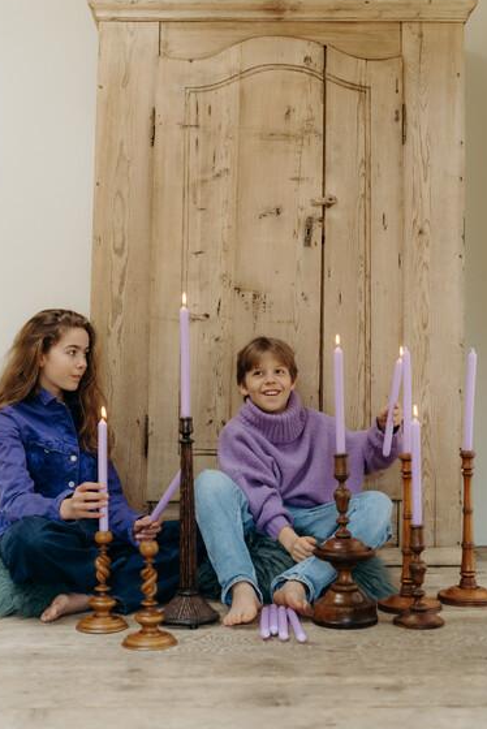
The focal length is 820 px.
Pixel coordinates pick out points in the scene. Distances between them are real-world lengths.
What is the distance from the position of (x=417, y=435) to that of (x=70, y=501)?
76cm

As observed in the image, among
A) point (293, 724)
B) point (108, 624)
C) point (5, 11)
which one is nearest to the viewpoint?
point (293, 724)

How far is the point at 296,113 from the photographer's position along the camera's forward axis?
2445 mm

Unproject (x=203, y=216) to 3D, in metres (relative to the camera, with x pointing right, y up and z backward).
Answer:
(-0.12, 0.44, -2.44)

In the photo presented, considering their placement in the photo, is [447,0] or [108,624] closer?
[108,624]

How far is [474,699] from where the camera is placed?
4.23 feet

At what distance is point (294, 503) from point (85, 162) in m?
1.34

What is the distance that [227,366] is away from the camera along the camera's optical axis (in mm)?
2416

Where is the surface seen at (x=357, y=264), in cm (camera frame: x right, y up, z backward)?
(34, 30, -243)

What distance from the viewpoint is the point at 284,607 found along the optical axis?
1.81 metres

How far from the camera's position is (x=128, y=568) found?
194 cm

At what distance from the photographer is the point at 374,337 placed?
2.43 m

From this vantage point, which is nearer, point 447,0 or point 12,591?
point 12,591

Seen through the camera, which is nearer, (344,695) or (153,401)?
(344,695)

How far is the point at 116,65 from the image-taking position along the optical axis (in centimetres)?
245

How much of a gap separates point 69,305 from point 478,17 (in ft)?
5.55

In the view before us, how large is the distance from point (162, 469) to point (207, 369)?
0.32m

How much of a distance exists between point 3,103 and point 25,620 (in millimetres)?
1728

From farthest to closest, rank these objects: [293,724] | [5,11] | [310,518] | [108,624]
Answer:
[5,11] → [310,518] → [108,624] → [293,724]

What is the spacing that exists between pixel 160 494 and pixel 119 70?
1272mm

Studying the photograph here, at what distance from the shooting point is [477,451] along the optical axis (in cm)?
274

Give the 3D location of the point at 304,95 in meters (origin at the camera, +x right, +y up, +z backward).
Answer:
(0.18, 0.81, -2.44)

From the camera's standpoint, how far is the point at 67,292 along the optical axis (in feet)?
8.86
